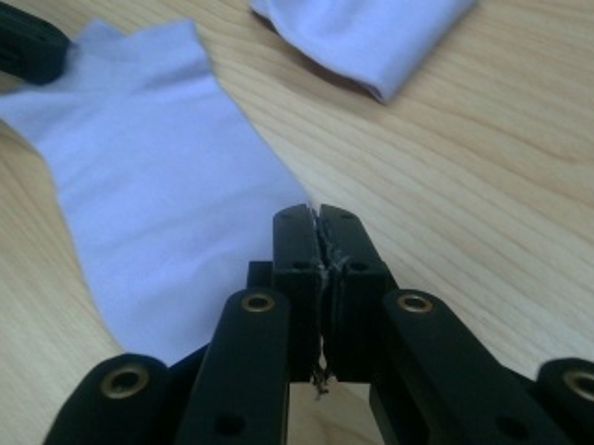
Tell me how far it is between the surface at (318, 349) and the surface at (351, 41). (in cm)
13.7 cm
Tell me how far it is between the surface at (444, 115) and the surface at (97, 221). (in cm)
14.4 cm
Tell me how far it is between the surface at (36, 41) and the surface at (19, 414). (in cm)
14.7 cm
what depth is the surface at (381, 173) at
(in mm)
156 mm
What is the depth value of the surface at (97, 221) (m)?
0.151 m
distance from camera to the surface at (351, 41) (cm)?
17.0 cm
